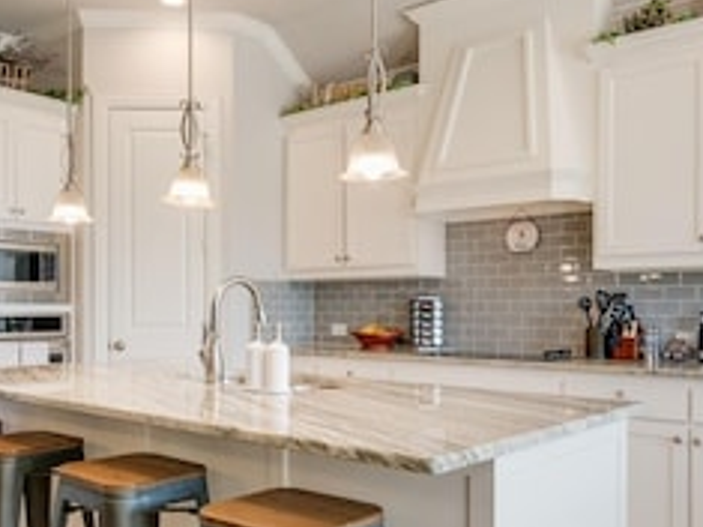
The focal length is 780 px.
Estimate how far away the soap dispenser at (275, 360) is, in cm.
242.2
